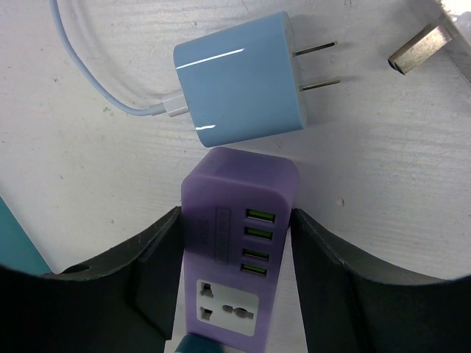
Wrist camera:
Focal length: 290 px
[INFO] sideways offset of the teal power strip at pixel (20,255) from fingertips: 170 millimeters to the left
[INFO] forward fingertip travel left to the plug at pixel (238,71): 11 millimeters
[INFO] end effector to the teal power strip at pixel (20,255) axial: 15 millimeters
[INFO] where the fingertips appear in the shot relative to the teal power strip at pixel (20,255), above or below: above
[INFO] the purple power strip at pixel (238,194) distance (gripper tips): 33 millimeters
